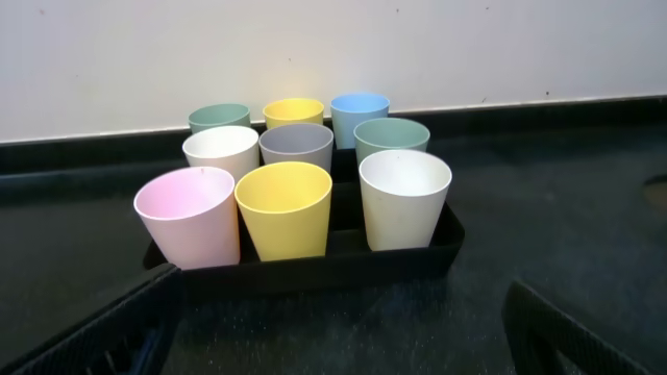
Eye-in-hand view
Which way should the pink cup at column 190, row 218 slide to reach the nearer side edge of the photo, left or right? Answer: left
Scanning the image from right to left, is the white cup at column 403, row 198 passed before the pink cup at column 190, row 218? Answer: yes
